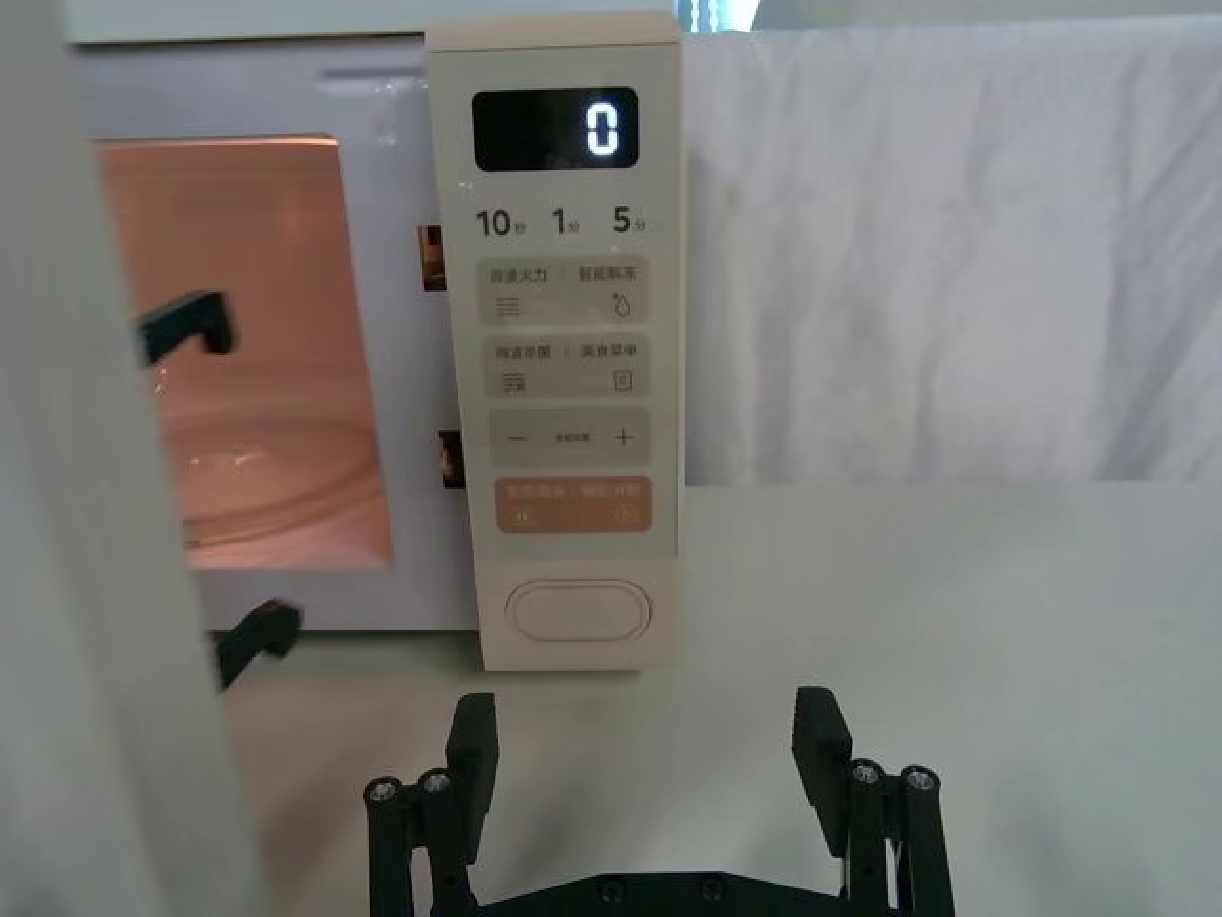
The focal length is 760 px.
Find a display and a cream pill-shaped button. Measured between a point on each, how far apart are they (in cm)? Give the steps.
Display: pixel (527, 128), depth ~ 23.6 cm
Cream pill-shaped button: pixel (545, 610), depth ~ 29.7 cm
Gap across the image ~ 16.3 cm
Depth gap = 29.7 - 23.6 = 6.1 cm
Distance = sqrt(gap across the image**2 + depth gap**2) = sqrt(16.3**2 + 6.1**2) = 17.4 cm
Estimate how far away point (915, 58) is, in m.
0.506
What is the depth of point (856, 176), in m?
0.531
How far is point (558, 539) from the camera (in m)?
0.286
